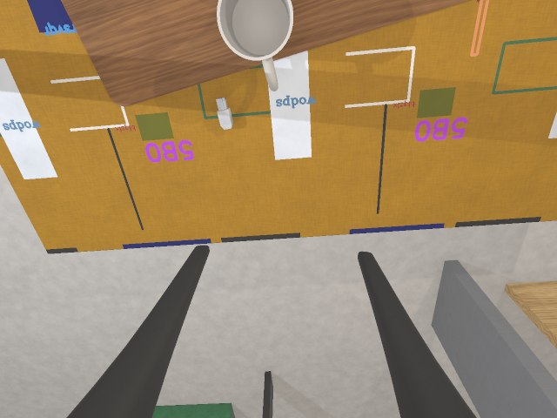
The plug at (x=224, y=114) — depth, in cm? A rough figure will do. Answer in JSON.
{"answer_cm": 42}
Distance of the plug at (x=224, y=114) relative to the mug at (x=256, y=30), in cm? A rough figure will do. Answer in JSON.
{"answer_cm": 11}
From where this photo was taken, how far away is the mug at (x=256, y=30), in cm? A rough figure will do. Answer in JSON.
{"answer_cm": 38}
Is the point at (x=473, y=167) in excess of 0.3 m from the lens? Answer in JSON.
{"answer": true}
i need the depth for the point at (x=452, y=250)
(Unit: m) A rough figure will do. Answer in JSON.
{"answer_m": 1.47}
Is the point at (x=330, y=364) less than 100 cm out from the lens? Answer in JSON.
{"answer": false}
